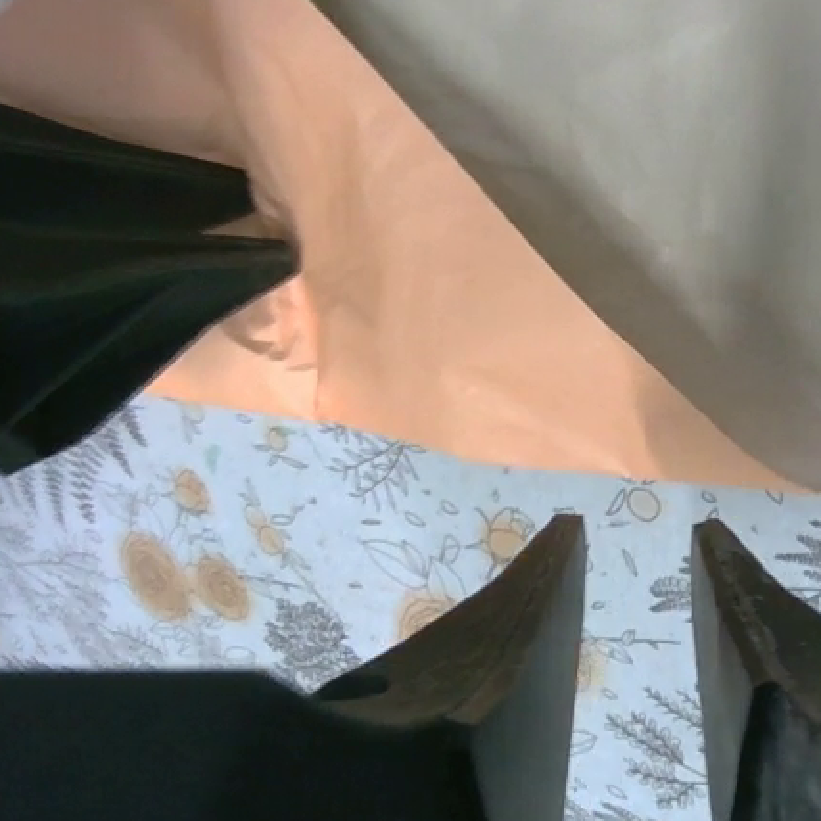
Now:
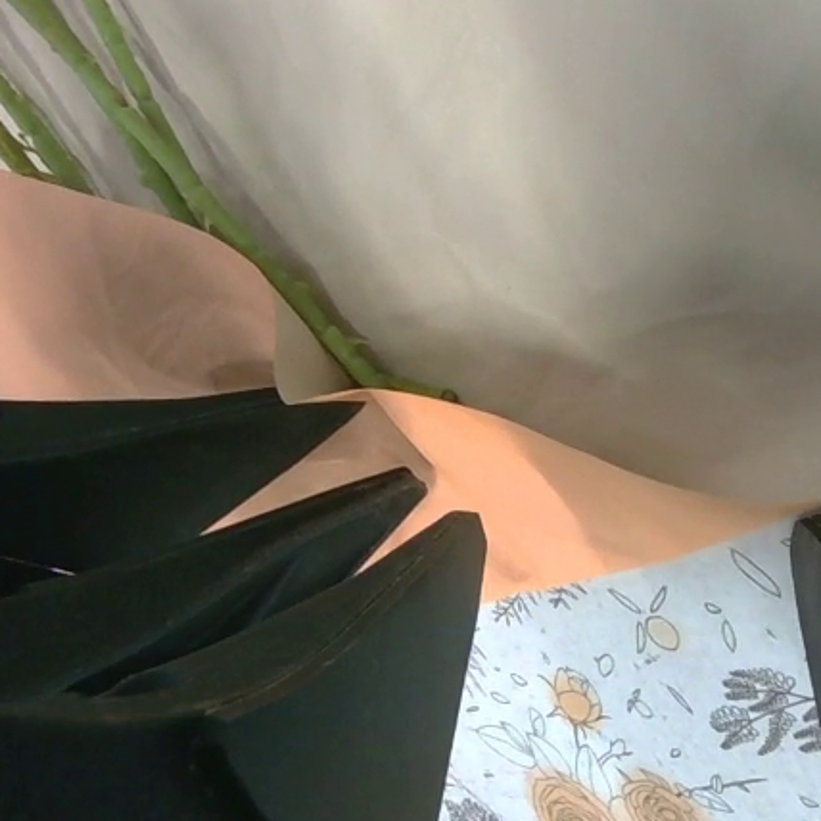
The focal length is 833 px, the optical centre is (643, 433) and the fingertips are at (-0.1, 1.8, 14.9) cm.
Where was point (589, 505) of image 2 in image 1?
[644, 410]
